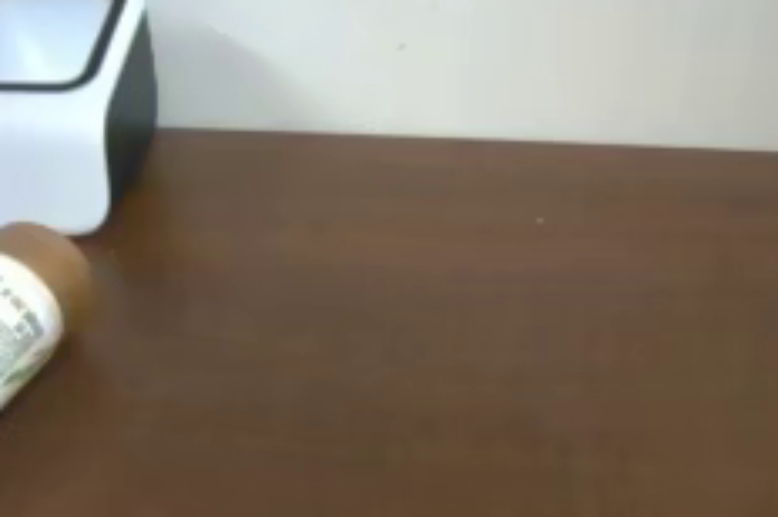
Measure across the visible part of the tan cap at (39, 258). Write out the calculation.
Actual span ~ 4.5 cm
Edge pixels: (4, 225), (89, 306)
Span in pixels = sqrt((89 - 4)**2 + (306 - 225)**2) = 117 px
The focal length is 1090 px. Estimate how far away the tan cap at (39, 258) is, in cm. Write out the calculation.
Distance from the camera = focal length * actual span / span in pixels = 1090 * 4.5 / 117 = 41.9 cm
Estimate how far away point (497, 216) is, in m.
0.55
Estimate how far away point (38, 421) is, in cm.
39.0
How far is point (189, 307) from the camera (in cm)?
46.1
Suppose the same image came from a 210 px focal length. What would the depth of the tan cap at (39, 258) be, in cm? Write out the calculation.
Distance from the camera = focal length * actual span / span in pixels = 210 * 4.5 / 117 = 8.1 cm
